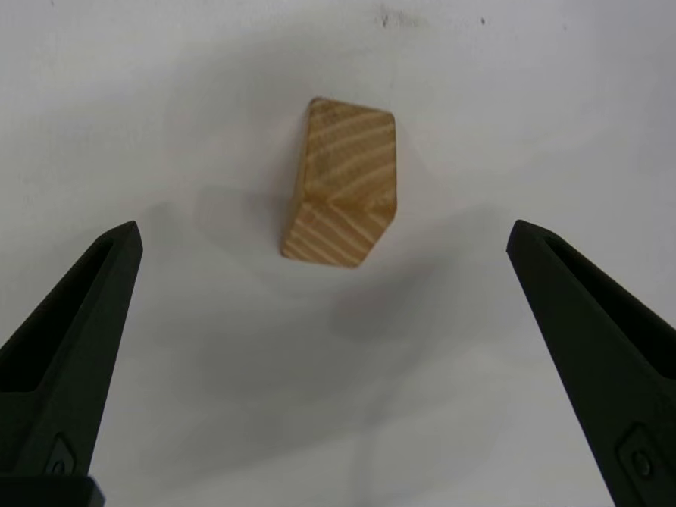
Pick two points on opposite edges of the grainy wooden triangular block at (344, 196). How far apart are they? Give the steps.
Physical span ≈ 4.8 cm
Endpoints: (330, 265), (363, 106)
Apparent span = √((363 - 330)² + (265 - 106)²) = 162 px
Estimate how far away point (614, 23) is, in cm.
13.9
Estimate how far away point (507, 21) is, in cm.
13.8
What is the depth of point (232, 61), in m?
0.14
